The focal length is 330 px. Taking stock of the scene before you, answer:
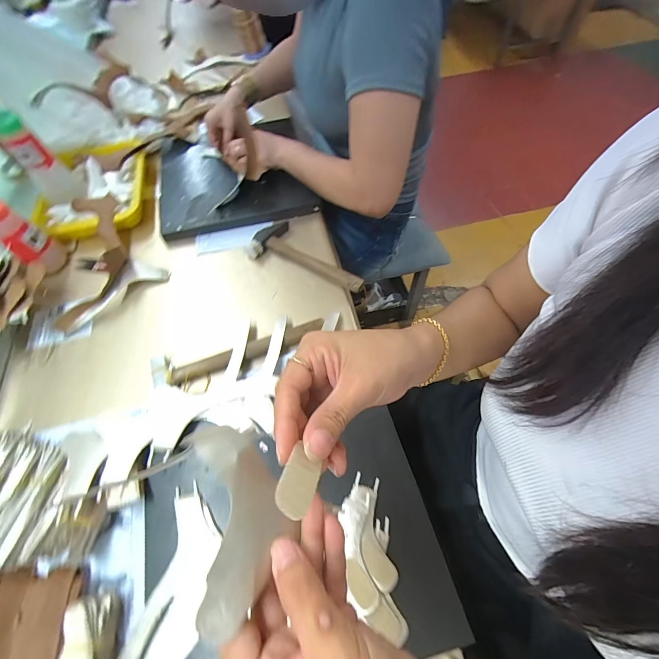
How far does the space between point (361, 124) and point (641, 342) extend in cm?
40.2

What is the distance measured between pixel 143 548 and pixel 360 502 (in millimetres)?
248

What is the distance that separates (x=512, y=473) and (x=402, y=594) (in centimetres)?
18.2

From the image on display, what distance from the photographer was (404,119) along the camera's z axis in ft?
1.468

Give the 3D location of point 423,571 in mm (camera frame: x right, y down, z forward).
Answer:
(94, 241, 332)

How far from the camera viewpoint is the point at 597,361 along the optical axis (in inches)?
7.38

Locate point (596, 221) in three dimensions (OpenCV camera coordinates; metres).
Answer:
(0.172, -0.070, 0.214)

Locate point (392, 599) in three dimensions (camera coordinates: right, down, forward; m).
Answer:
(0.061, 0.263, 0.323)

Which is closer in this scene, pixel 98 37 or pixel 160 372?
pixel 160 372

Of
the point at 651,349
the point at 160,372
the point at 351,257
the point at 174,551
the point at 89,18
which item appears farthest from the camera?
the point at 89,18

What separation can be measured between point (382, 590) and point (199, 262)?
1.784 feet

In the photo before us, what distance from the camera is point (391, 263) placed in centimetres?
82.0

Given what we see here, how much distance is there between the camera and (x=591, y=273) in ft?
0.691

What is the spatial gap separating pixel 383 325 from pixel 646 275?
96.7 cm

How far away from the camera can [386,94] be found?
415mm

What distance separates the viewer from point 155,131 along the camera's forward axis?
0.738 metres

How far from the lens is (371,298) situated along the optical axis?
1154 millimetres

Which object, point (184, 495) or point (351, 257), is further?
point (351, 257)

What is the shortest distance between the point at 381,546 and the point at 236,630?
8.81 inches

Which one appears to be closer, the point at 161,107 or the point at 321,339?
the point at 321,339

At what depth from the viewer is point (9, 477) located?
15.46 inches

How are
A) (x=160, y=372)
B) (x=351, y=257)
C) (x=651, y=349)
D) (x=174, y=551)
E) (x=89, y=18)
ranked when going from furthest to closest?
(x=89, y=18) > (x=351, y=257) > (x=160, y=372) > (x=174, y=551) > (x=651, y=349)

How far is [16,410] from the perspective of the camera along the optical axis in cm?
45.4
